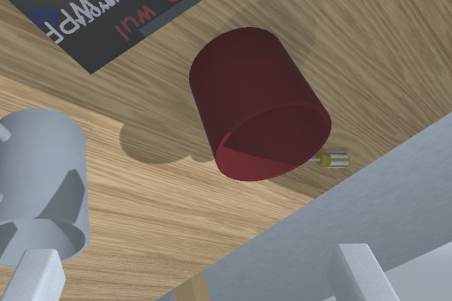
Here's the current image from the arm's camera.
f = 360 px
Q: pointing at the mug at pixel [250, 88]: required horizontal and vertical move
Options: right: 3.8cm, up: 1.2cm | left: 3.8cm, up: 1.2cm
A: right: 3.8cm, up: 1.2cm
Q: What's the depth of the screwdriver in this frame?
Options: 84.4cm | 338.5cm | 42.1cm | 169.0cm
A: 42.1cm
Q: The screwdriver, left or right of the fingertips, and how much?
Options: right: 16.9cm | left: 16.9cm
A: right: 16.9cm
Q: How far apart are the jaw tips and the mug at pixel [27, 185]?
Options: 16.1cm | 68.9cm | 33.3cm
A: 16.1cm
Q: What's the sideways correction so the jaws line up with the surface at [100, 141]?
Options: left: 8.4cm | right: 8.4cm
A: left: 8.4cm
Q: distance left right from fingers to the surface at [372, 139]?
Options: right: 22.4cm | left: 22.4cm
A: right: 22.4cm
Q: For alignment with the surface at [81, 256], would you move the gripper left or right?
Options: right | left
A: left
